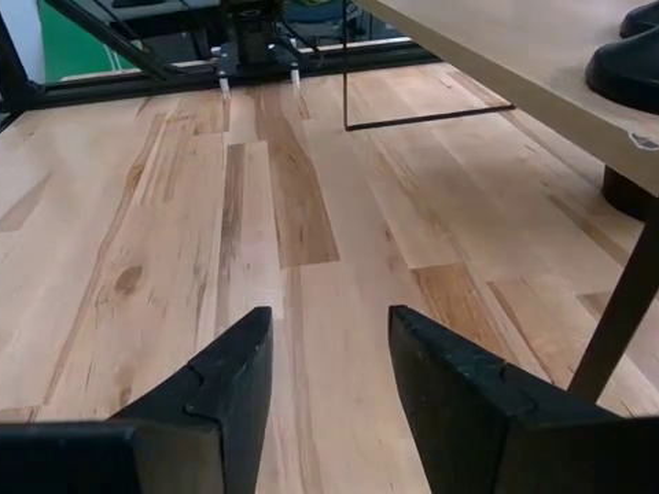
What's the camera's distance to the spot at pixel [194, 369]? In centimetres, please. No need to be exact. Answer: about 7cm
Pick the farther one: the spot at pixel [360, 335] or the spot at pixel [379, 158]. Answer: the spot at pixel [379, 158]
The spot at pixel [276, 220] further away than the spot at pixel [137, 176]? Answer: no
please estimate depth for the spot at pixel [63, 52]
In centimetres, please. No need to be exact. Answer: about 164cm
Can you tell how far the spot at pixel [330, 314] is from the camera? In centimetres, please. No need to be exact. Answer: about 28cm
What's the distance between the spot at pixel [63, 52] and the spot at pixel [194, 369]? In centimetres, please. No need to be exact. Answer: about 201cm
